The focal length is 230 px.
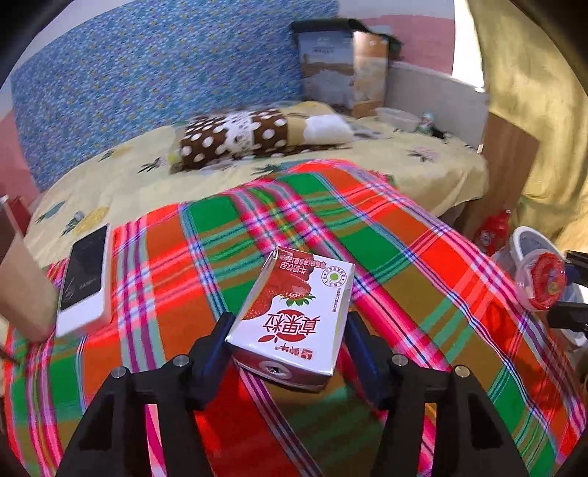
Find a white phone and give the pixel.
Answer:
(85,275)

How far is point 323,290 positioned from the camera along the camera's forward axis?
118 mm

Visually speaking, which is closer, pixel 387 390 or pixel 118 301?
pixel 387 390

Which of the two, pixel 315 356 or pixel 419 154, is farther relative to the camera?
pixel 419 154

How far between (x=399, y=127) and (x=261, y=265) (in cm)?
104.4

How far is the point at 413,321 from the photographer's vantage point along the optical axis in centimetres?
13.5

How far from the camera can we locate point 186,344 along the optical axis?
123mm

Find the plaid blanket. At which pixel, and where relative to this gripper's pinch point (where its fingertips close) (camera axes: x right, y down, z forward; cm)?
[423, 257], offset (11.4, -3.5, 4.3)

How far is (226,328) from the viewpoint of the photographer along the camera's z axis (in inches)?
3.88

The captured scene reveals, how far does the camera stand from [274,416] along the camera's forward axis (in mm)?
97

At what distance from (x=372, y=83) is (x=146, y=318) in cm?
128.7

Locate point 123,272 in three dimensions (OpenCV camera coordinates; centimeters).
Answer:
(-14.9, 1.3, 16.0)

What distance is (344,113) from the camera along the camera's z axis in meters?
0.970

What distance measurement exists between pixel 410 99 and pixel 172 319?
54.39 inches

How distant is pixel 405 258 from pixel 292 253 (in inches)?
3.94

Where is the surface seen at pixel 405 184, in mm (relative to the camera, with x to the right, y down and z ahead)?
(268, -173, 467)

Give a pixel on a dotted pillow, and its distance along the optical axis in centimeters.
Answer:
(235, 135), 47.7 centimeters

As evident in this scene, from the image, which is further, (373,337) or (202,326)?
(202,326)

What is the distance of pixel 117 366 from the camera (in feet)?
0.347

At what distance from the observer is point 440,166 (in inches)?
22.07

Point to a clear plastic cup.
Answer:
(540, 283)
